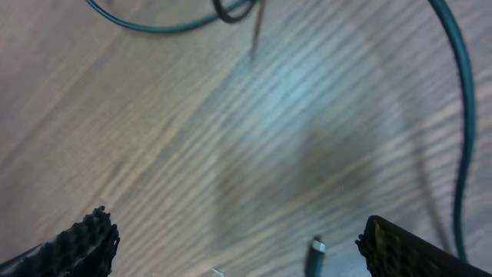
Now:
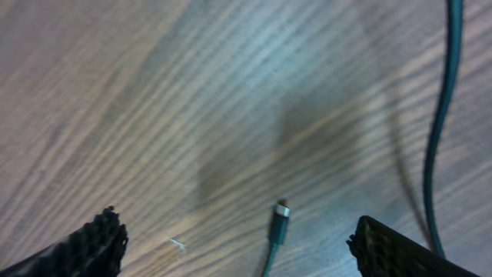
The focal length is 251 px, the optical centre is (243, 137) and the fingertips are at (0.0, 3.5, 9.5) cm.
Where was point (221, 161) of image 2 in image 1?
[262, 198]
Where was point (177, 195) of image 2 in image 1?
[221, 227]
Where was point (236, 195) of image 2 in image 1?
[275, 229]
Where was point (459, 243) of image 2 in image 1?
out of view
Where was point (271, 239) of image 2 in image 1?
[307, 272]
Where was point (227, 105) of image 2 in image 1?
[269, 148]
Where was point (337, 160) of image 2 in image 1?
[369, 200]
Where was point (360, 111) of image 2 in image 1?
[389, 157]
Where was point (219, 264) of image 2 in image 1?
out of view
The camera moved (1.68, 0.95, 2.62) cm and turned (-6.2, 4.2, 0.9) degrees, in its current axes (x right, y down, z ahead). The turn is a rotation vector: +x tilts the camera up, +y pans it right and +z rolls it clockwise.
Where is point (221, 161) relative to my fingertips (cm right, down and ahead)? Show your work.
Same point in image 1: (262, 198)
Lens distortion: small
Without the rotation = (262, 198) rotated by (6.2, -4.2, -0.9) degrees = (244, 170)
Shift in x = 244 - 221 = 23 px
Pixels from centre = 244 - 243 = 1 px
Depth = (focal length × move right - pixels from centre × move ahead) / shift = (251 × 1.68 - 1 × 2.62) / 23 = (421.68 - 2.62) / 23 = 419.06 / 23 = 18.2 cm
Right of the camera = (x - centre x) × depth / focal length = (221 - 243) × 18.2 / 251 = -1.6 cm
Down from the camera = (y - centre y) × depth / focal length = (161 - 137) × 18.2 / 251 = 1.7 cm
From the fingertips = (right, down, depth) - fingertips = (-1.6, 1.7, 18.2) - (0.0, 3.5, 9.5) = (-1.6, -1.8, 8.7) cm
Between the fingers? no
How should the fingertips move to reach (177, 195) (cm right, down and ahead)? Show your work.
Same point in image 1: (221, 227)
Lens distortion: small
Without the rotation = (221, 227) rotated by (6.2, -4.2, -0.9) degrees = (204, 198)
Shift in x = 204 - 177 = 27 px
Pixels from centre = 204 - 243 = -39 px
Depth = (focal length × move right - pixels from centre × move ahead) / shift = (251 × 1.68 - (-39) × 2.62) / 27 = (421.68 - (-102.18)) / 27 = 523.86 / 27 = 19.4 cm
Right of the camera = (x - centre x) × depth / focal length = (177 - 243) × 19.4 / 251 = -5.1 cm
Down from the camera = (y - centre y) × depth / focal length = (195 - 137) × 19.4 / 251 = 4.5 cm
From the fingertips = (right, down, depth) - fingertips = (-5.1, 4.5, 19.4) - (0.0, 3.5, 9.5) = (-5.1, 1.0, 9.9) cm
Between the fingers? no
